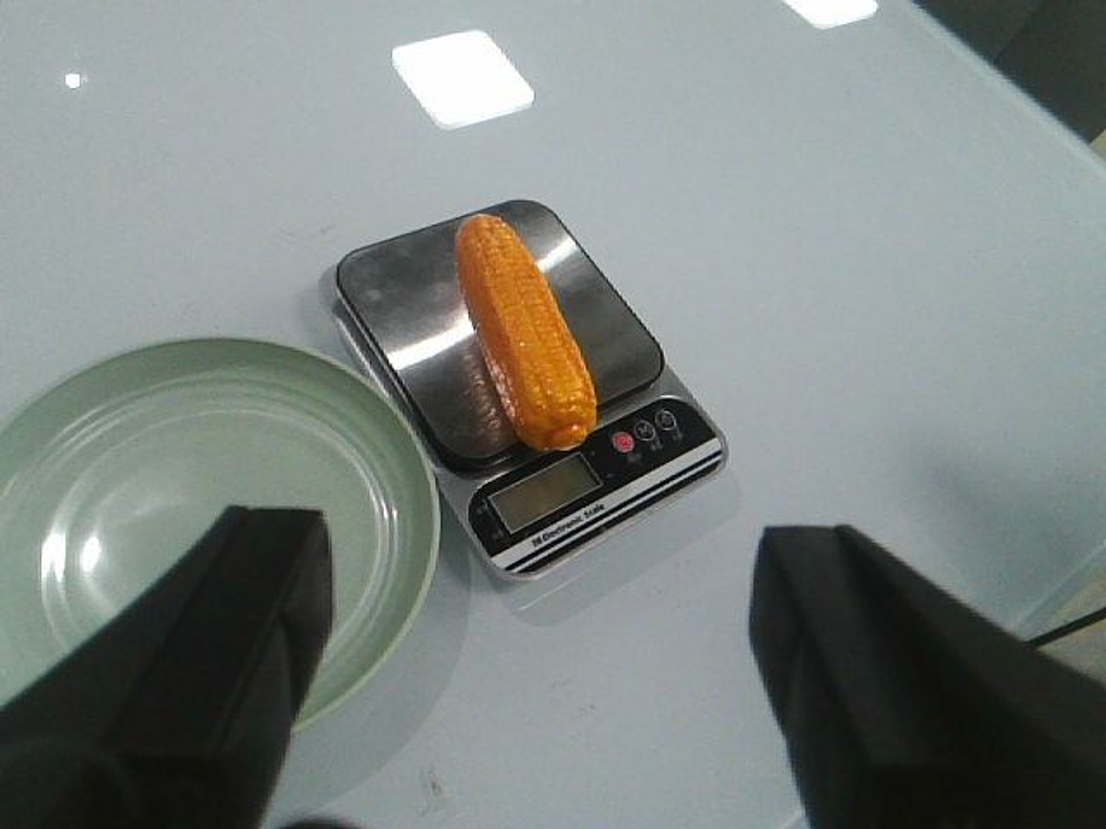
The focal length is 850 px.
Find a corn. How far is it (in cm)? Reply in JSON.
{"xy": [531, 353], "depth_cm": 38.5}
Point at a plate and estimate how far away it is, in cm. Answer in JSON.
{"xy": [125, 461], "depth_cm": 38.9}
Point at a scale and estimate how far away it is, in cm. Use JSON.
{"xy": [531, 508], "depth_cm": 39.9}
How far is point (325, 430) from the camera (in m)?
0.417
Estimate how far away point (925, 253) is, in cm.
60.1
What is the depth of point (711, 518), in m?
0.444
